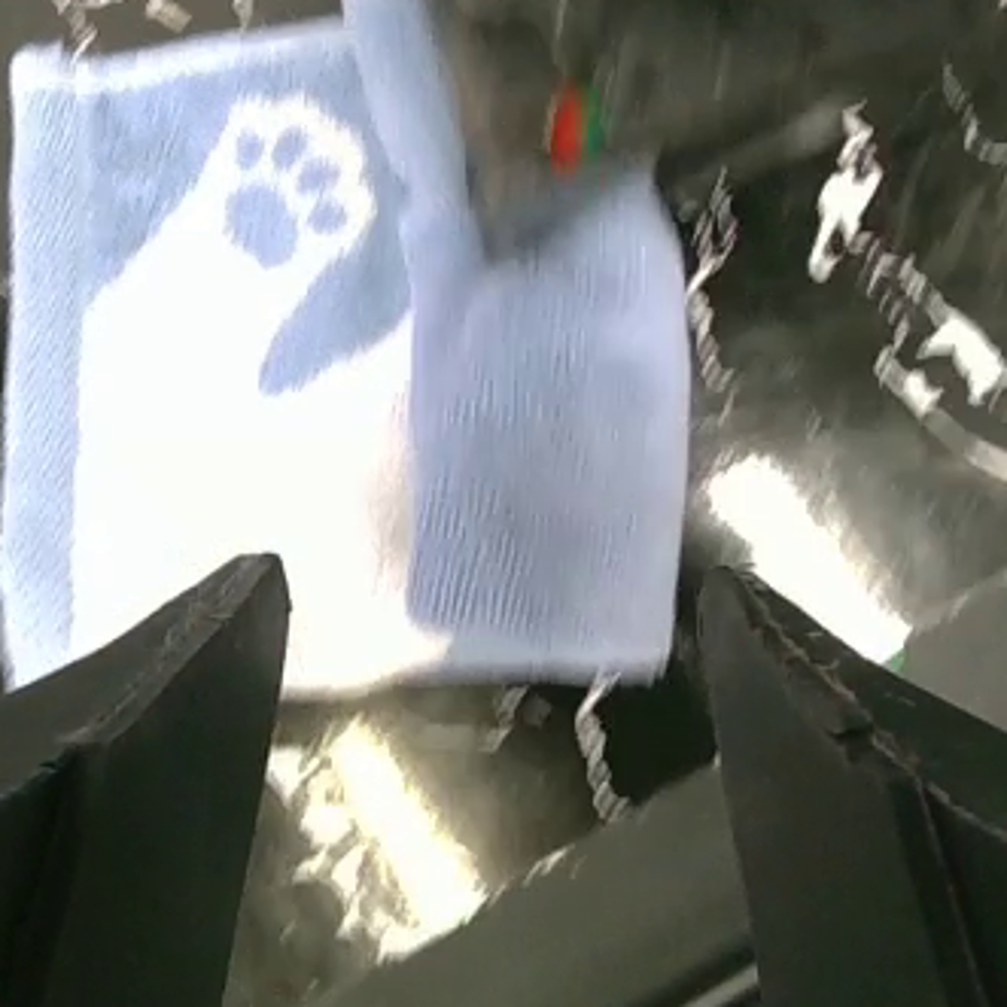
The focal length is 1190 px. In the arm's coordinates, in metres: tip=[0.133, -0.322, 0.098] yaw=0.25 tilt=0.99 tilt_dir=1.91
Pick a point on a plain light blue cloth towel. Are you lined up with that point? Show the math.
Plain light blue cloth towel: pixel (275, 351)
Where the gripper would land if lowered straight down: (550, 604)
Gap right in the image ≈ -0.055 m
Gap up in the image ≈ 0.049 m
Image right, in the arm's axes = (cos(yaw), sin(yaw)) = (cos(0.25), sin(0.25)) = (0.969, 0.247)
Image up, in the arm's axes = (-sin(yaw), cos(yaw)) = (-0.247, 0.969)
Move = gap right × image right + gap up × image up = -0.055 × (0.969, 0.247) + 0.049 × (-0.247, 0.969) = (-0.065, 0.034) m
New position = tip + move = (0.133, -0.322) + (-0.065, 0.034) = (0.068, -0.288) m
Length of the move = √((-0.065)² + 0.034²) = 0.073 m
Lined up (within 0.02 m)? 0.073 ≥ 0.02, so no
